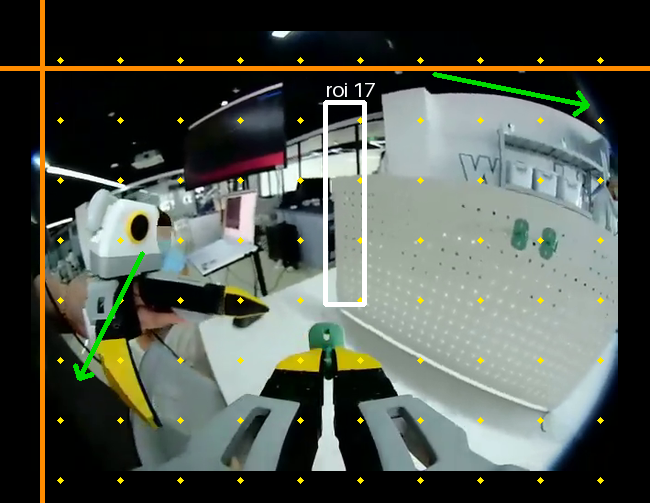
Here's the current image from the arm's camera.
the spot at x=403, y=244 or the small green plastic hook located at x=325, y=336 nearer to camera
The small green plastic hook located at x=325, y=336, by the look of it.

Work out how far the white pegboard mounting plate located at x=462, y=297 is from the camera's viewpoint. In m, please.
That's 0.270 metres.

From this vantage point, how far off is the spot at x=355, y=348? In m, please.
0.421 metres from the camera.

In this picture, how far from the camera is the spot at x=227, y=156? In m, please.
Maybe 0.625 metres.

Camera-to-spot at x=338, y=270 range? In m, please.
Around 0.517 metres.

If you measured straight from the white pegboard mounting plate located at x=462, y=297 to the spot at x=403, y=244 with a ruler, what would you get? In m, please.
My estimate is 0.148 metres.

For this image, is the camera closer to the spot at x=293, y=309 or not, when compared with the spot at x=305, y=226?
yes

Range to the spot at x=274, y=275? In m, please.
The camera is 2.582 metres from the spot at x=274, y=275.

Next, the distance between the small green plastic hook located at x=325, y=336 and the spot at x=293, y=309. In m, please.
It comes to 0.478 metres.

